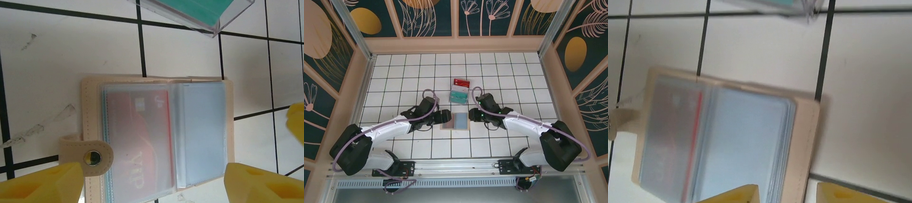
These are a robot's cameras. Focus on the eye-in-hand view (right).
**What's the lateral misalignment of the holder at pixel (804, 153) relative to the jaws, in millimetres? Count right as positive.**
11

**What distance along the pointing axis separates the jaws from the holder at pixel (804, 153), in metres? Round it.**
0.05

